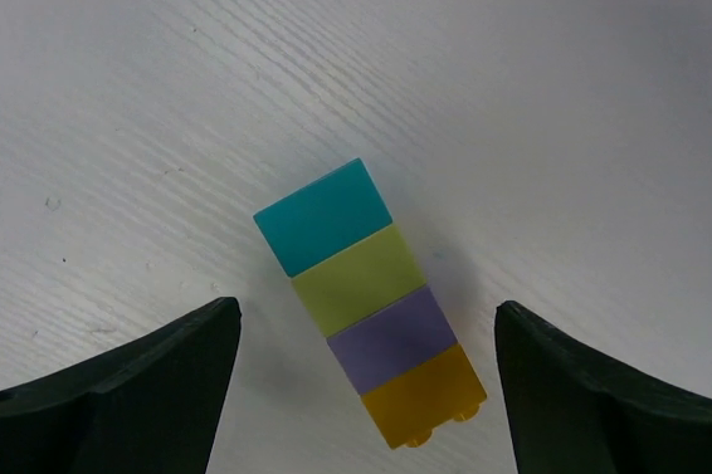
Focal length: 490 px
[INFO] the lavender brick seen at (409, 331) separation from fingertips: 23 mm
